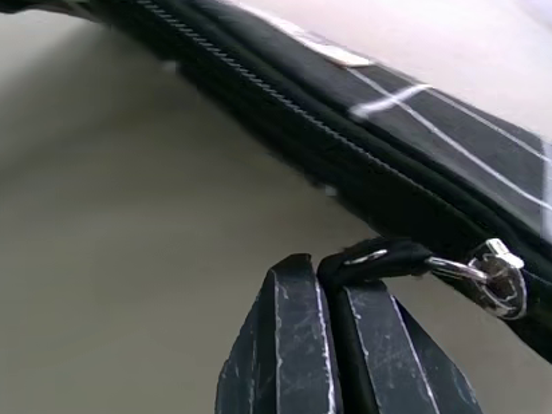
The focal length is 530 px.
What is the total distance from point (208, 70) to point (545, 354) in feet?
0.267

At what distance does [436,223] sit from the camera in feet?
0.302

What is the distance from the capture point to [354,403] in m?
0.062

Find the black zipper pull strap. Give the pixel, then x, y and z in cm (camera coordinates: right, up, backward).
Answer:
(370, 259), at (1.5, -0.8, -8.2)

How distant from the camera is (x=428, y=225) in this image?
0.093m

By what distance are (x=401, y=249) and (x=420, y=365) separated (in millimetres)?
24

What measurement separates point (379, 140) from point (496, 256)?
0.028 metres

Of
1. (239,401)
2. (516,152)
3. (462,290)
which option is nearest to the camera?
(239,401)

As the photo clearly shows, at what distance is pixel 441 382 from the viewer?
0.209ft

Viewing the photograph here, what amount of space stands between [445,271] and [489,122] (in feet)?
0.222

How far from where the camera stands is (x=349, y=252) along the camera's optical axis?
8.5 centimetres

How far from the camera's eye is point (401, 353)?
66mm

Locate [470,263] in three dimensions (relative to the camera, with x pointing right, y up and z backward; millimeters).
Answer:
(33, -10, -89)

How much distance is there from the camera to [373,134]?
96 mm

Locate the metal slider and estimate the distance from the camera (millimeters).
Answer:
[496, 275], 85 millimeters

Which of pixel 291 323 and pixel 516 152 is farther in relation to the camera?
pixel 516 152

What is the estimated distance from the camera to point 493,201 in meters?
0.091

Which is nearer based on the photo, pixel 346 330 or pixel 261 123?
pixel 346 330

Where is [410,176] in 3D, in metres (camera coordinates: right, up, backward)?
(0.023, 0.005, -0.092)
